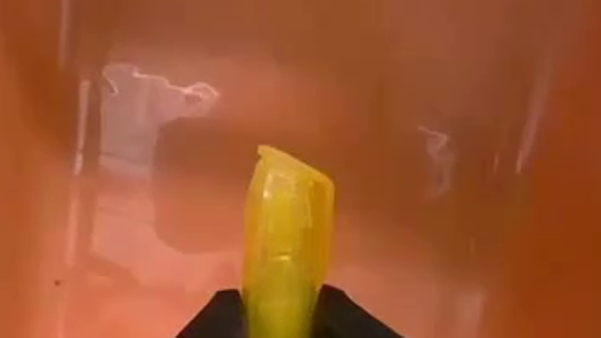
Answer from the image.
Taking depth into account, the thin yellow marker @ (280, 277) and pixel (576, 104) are 8.0 cm apart.
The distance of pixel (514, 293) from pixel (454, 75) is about 5.4 cm.
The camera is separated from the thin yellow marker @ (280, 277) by 10.3 cm.
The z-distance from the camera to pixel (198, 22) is 14.1 cm.
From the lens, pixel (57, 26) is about 13.6 cm away.
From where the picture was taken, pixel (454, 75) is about 14.2 cm away.
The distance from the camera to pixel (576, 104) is 14.0 cm.
